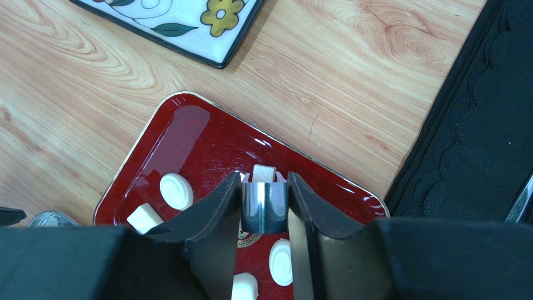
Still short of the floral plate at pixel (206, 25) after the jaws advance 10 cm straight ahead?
Yes.
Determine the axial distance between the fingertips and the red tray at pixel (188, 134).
I'd say 10.2 cm.
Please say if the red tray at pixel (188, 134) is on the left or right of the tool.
I'd say left.
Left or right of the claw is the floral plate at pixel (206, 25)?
Confirmed: left.
